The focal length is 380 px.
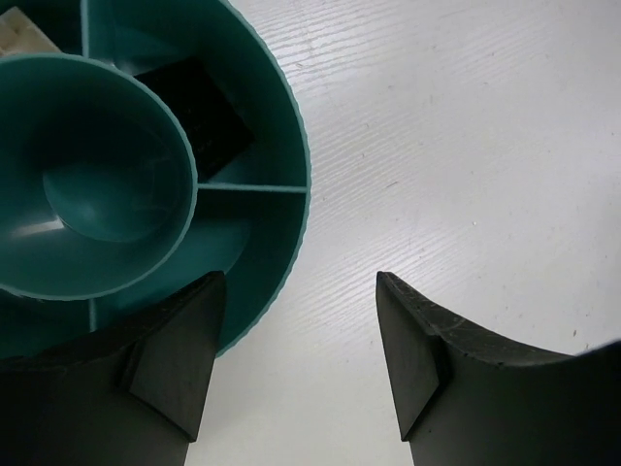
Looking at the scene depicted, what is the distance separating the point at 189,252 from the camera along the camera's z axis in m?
0.198

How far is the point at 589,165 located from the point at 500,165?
0.106 m

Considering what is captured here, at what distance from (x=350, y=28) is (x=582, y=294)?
32.1 centimetres

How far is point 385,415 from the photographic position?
292 mm

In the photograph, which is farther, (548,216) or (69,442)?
(548,216)

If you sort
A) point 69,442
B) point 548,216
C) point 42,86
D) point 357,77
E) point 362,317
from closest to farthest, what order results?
point 69,442
point 42,86
point 357,77
point 362,317
point 548,216

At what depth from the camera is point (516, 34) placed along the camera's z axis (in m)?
0.286

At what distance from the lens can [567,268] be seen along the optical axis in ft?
1.128

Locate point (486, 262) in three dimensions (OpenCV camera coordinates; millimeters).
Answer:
(141, 20, 307)

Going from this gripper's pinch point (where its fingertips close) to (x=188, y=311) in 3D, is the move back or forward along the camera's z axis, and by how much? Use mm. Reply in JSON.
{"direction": "back", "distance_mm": 40}

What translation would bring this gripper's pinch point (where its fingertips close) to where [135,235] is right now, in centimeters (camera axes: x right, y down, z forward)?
(-8.0, -1.8, 3.3)

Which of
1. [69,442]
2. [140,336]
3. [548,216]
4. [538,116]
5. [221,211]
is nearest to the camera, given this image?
[69,442]

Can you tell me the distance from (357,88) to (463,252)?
5.87 inches

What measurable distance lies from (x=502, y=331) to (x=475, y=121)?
0.582ft

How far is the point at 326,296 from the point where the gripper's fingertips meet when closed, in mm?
113

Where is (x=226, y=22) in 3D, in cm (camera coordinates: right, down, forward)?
(-3.1, -7.6, 13.4)

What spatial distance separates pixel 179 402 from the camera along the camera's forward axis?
10.3 centimetres

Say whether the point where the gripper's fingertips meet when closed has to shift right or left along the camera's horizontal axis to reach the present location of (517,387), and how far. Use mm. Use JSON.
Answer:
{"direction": "right", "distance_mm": 33}

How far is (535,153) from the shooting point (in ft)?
1.017

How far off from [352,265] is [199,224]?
111 mm

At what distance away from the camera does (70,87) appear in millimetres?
114

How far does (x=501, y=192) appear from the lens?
30.2 cm

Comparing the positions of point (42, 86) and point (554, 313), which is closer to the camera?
point (42, 86)

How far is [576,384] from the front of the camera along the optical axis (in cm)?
4.2

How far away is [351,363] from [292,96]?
20.0cm

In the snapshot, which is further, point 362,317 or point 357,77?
point 362,317

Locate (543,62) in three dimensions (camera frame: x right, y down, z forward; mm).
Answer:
(184, -140, 300)
